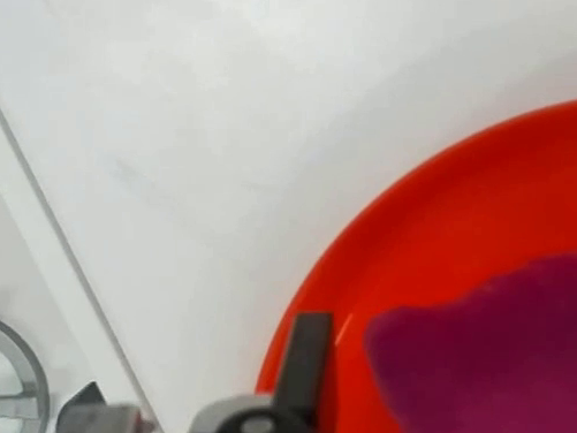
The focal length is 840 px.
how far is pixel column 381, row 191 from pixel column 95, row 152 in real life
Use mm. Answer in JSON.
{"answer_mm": 72}

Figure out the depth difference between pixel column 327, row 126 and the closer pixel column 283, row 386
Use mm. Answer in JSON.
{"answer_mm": 79}

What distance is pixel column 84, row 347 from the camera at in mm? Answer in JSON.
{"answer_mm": 221}

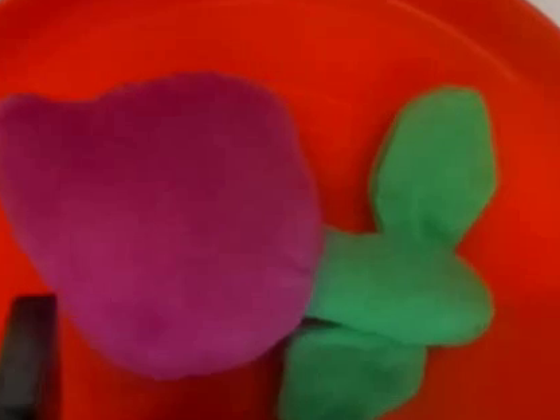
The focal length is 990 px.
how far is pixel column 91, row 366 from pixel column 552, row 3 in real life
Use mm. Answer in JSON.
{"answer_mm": 132}

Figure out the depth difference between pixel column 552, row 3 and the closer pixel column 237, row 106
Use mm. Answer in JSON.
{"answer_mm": 32}

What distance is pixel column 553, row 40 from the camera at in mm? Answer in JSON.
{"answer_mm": 209}

